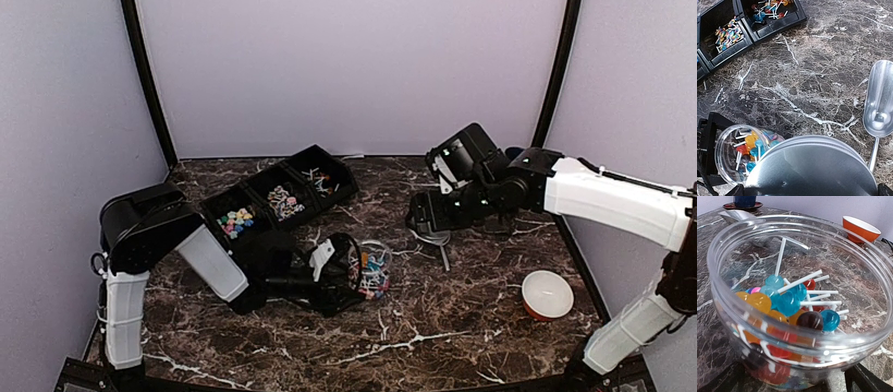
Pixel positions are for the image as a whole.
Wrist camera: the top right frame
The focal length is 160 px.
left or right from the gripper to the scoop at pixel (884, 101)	right
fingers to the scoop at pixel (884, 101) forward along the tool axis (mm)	137
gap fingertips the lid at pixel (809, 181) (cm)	1.6
